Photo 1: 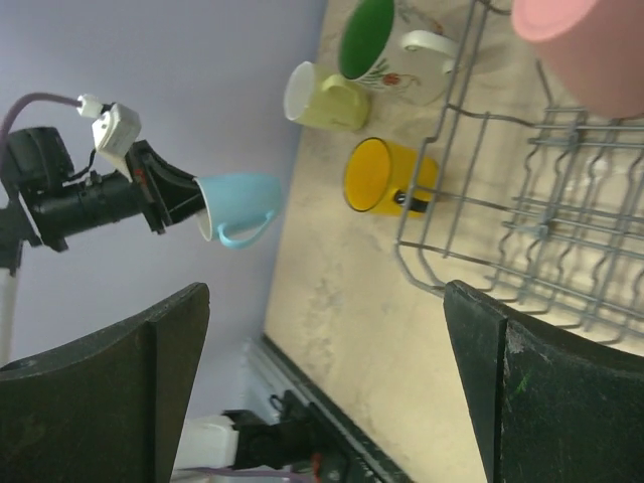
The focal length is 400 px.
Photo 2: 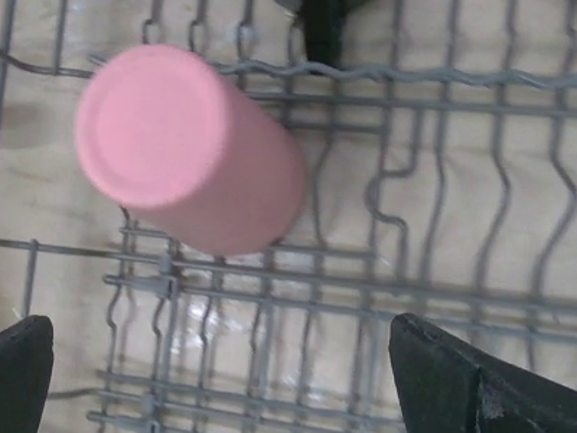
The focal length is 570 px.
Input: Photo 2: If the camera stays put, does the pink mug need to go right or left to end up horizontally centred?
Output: right
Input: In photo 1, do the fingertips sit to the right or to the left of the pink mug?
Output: left
